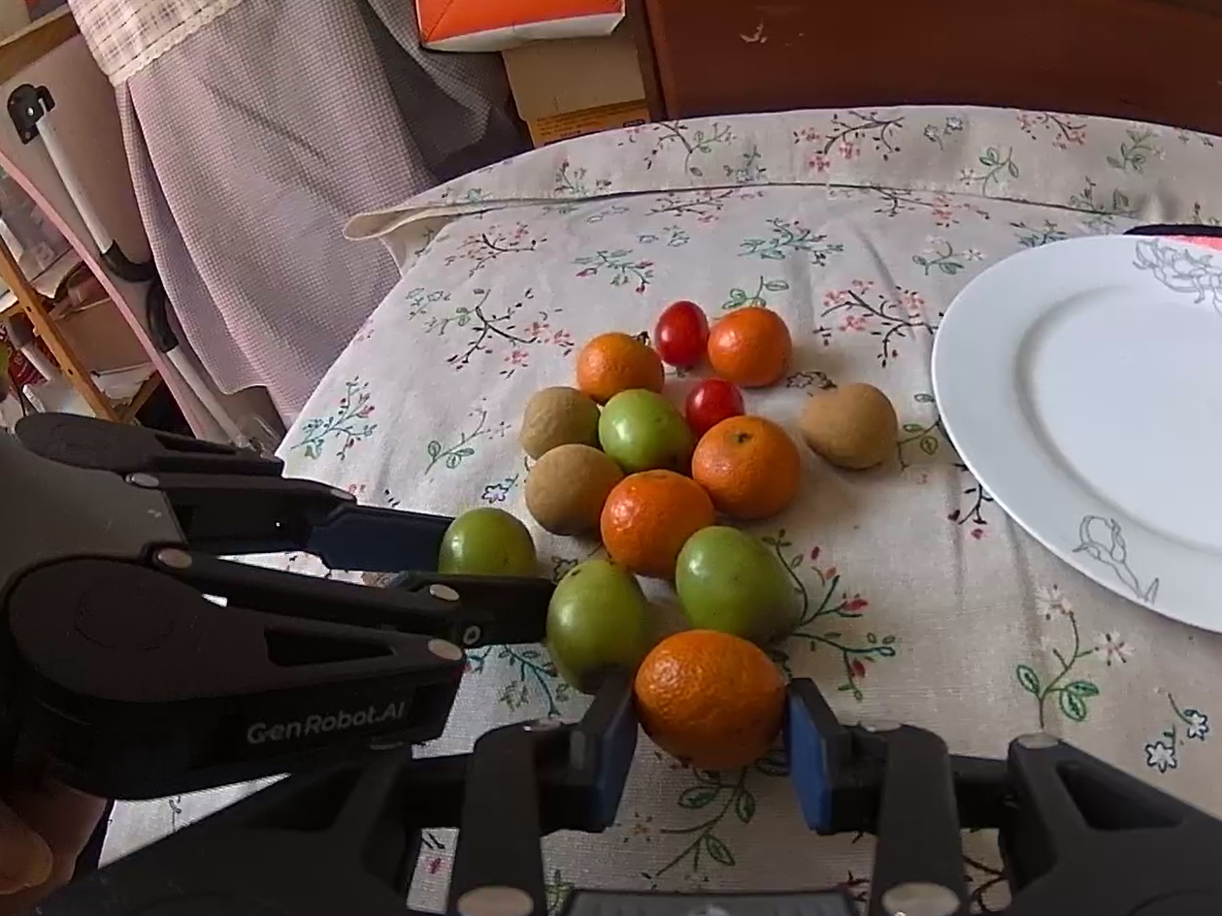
> From this photo, how wide is the brown fruit near (848, 425)? Use a full sentence.
The real-world width of the brown fruit near (848, 425) is close to 30 mm.
> Distance between the green fruit near (735, 587) and the brown fruit near (848, 425) please
Use a full sentence.
The direct distance between the green fruit near (735, 587) and the brown fruit near (848, 425) works out to 66 mm.
> Out of the green fruit near (735, 587) and the white plate near (1177, 420), which one is the farther away? Use a full sentence.
Out of the green fruit near (735, 587) and the white plate near (1177, 420), the one further from the camera is the white plate.
> How far does the camera sit from the brown fruit near (848, 425)? Use a full sentence.
The camera is separated from the brown fruit near (848, 425) by 207 mm.
